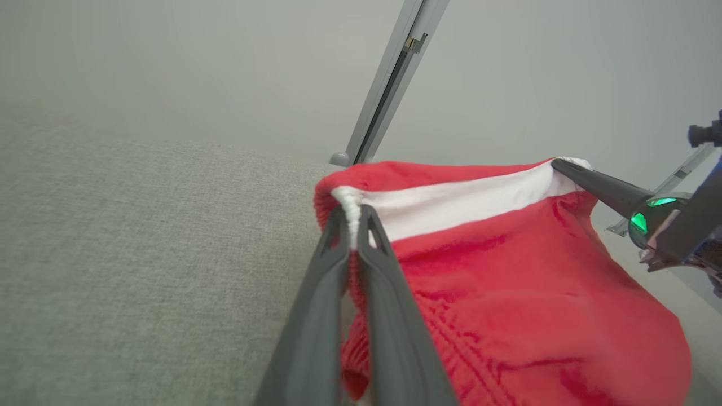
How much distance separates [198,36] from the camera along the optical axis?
0.410 metres

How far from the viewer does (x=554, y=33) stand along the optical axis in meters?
0.515

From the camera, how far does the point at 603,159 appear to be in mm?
737

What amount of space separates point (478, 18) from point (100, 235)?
58.9cm

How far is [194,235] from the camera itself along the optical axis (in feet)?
0.501

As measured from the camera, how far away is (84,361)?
92mm

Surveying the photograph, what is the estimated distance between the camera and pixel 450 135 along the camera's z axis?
2.020ft

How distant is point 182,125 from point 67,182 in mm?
388

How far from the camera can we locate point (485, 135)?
0.631 metres

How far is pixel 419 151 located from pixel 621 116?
0.525m

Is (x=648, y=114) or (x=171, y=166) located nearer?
(x=171, y=166)

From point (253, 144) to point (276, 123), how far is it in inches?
2.41

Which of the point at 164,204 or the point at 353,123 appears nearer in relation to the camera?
the point at 164,204

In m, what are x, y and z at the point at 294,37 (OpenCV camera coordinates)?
(-0.105, -0.252, 0.437)

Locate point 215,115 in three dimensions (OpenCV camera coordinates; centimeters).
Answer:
(-25.7, -14.2, 48.7)

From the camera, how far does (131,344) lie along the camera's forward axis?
0.334 feet

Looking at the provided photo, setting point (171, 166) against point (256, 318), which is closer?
point (256, 318)

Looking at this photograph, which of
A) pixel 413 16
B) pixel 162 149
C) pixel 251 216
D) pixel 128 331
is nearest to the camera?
pixel 128 331

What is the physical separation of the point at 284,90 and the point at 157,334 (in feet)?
1.472

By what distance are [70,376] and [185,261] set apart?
0.194 ft

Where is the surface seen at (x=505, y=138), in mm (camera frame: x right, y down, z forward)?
(340, -133, 644)

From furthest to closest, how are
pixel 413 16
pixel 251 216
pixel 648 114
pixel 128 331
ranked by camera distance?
pixel 648 114 > pixel 413 16 > pixel 251 216 > pixel 128 331

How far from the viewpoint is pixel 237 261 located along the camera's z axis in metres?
0.149
